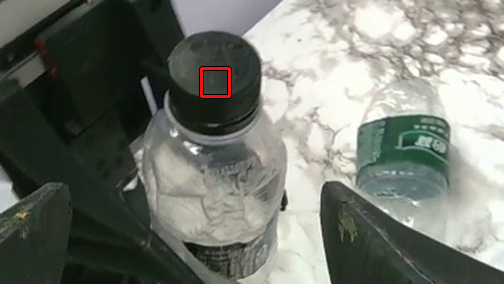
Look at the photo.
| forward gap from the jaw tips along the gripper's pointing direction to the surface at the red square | 0.033 m |
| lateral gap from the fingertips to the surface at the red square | right: 0.006 m |
